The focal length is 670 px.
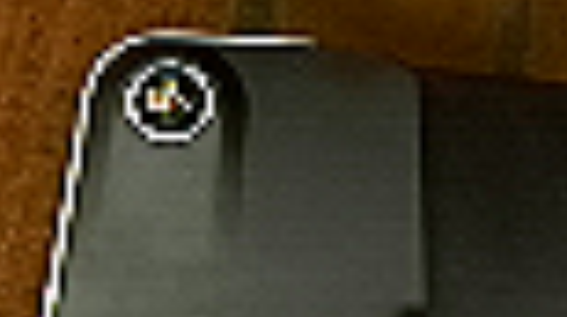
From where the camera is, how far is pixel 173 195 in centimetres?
45.4

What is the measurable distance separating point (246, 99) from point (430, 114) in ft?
0.50

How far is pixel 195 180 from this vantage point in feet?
1.50

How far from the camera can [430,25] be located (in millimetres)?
808

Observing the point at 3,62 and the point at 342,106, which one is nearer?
the point at 342,106

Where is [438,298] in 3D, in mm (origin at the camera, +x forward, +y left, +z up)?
(476, -111, -100)

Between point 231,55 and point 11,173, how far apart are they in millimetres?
338

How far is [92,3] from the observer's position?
75.5cm

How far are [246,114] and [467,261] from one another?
0.19 meters

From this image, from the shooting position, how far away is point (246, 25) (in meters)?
0.77

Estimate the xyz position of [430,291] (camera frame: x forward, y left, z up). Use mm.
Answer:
(465, -103, -93)

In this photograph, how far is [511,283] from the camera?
0.48 meters

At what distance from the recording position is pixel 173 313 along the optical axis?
440 mm

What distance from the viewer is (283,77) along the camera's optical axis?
0.48m

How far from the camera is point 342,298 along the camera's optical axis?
0.45 m

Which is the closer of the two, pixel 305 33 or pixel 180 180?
pixel 180 180

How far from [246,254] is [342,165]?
0.284 feet

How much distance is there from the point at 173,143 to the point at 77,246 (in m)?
0.08

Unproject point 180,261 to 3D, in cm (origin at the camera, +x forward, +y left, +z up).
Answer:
(44.7, 6.3, -6.4)

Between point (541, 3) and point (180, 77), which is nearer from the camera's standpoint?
point (180, 77)

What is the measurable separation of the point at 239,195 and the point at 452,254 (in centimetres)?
16.2
